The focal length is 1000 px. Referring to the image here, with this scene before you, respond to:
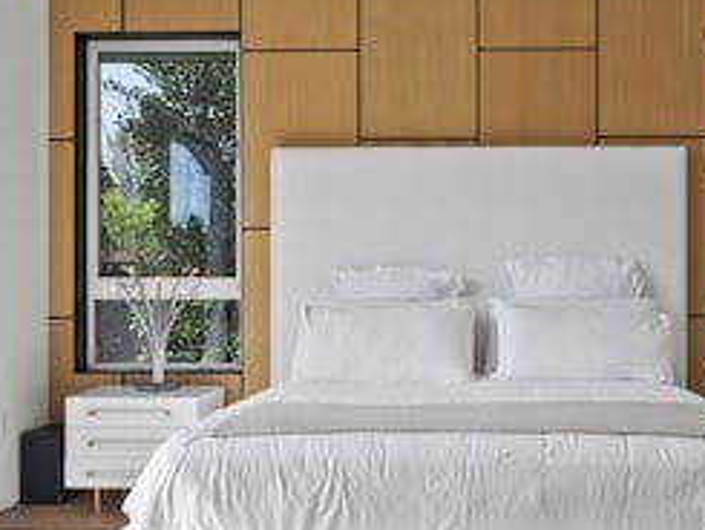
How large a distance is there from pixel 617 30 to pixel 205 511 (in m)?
3.03

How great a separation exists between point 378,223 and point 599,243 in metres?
0.99

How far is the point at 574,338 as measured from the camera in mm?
3873

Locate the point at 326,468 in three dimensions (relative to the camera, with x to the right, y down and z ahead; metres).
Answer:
(-0.06, 0.50, 2.49)

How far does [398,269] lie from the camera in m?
4.43

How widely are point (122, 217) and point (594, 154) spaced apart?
7.34 ft

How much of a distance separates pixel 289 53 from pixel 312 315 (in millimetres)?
1338

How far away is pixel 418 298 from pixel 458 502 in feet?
6.41

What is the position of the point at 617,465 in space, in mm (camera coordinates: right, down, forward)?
(651, 492, 2393)

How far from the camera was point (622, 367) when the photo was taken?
3.80 metres

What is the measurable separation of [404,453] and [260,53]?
275 centimetres

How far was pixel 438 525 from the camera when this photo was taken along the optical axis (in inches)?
95.9

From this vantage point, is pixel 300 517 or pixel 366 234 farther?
pixel 366 234

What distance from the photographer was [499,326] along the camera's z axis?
4125mm

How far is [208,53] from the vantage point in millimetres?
4913

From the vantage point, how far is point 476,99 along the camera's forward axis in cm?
459

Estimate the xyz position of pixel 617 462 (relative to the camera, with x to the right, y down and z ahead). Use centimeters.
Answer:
(65, 49, 240)

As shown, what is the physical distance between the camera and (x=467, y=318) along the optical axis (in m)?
4.08

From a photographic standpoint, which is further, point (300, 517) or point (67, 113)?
point (67, 113)

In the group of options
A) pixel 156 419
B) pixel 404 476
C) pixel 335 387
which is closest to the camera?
pixel 404 476

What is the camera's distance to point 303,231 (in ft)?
15.0

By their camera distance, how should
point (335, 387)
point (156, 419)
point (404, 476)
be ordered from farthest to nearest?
point (156, 419) > point (335, 387) > point (404, 476)

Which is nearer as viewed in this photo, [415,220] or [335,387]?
[335,387]
